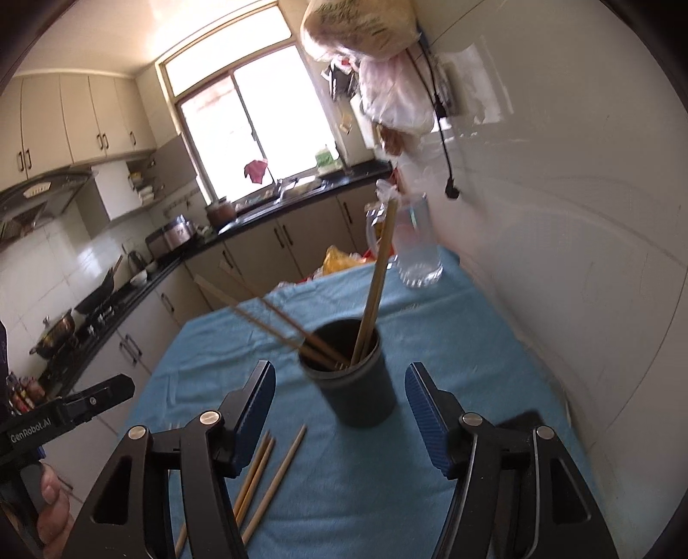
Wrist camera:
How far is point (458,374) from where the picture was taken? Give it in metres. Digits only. 0.275
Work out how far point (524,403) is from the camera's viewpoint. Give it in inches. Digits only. 8.1
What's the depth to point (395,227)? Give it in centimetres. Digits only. 41.6
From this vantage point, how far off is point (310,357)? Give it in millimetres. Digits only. 252
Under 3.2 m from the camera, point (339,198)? Yes
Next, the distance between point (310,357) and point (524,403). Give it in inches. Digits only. 9.0
